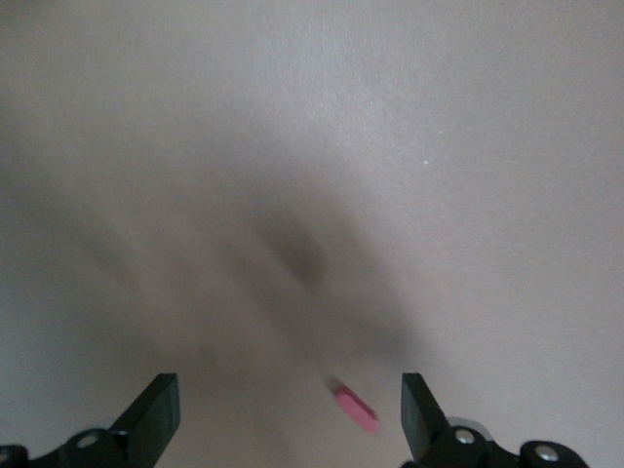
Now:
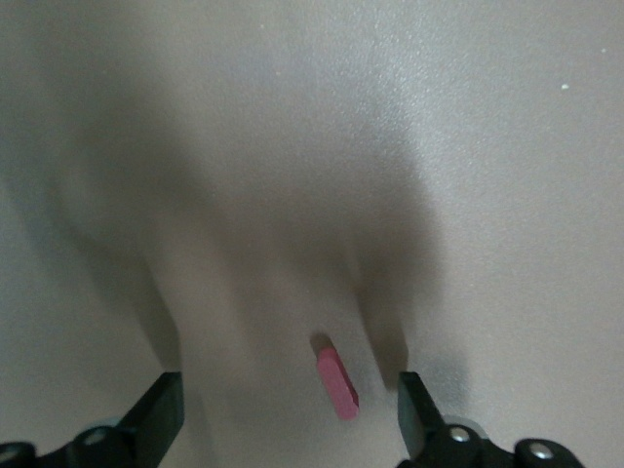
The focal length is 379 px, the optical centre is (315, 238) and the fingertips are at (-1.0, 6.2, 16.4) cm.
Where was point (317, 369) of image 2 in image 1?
[338, 405]
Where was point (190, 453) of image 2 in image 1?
out of view
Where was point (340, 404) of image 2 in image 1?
[362, 422]
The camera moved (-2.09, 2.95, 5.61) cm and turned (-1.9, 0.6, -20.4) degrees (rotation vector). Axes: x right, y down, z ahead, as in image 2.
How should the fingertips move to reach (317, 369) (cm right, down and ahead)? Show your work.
Match in image 1: (338, 405)
Lens distortion: small
With the camera's turn undone = (338, 405) rotated by (1.9, -0.6, 20.4) degrees = (277, 387)
Parallax in x = 277 - 317 = -40 px
Pixels from centre = 277 - 315 = -38 px
Depth = (focal length * move right - pixels from centre * move ahead) / parallax = (379 * (-2.09) - (-38) * 5.61) / (-40) = (-792.11 - (-213.18)) / (-40) = -578.93 / (-40) = 14.5 cm
Right of the camera = (x - centre x) * depth / focal length = (317 - 315) * 14.5 / 379 = 0.1 cm
Down from the camera = (y - centre y) * depth / focal length = (369 - 238) * 14.5 / 379 = 5.0 cm
From the fingertips = (right, down, depth) - fingertips = (0.1, 5.0, 14.5) - (-1.0, 6.2, 16.4) = (1.1, -1.2, -1.9) cm
Between the fingers? maybe
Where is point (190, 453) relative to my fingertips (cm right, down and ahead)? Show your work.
Match in image 1: out of view, so can't triangulate
Depth: about 16.6 cm
Right of the camera: about -5.5 cm
Down from the camera: about 9.6 cm
From the fingertips = (right, down, depth) - fingertips = (-5.5, 9.6, 16.6) - (-1.0, 6.2, 16.4) = (-4.5, 3.4, 0.2) cm
Between the fingers? no
